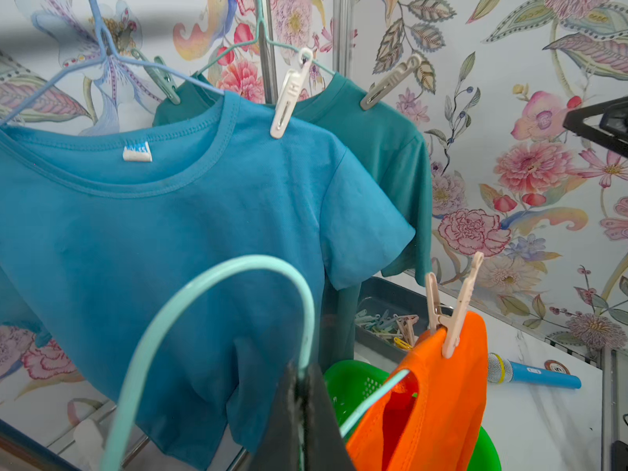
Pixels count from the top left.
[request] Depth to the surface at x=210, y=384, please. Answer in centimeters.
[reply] Approx. 44.9 centimeters.
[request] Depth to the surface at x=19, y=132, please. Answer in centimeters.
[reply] Approx. 21.7 centimeters.
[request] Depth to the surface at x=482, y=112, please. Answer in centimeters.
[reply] Approx. 58.2 centimeters.
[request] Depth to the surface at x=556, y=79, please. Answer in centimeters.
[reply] Approx. 48.9 centimeters.
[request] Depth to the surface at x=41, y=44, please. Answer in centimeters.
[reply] Approx. 32.0 centimeters.
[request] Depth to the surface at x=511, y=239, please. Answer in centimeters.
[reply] Approx. 65.4 centimeters.
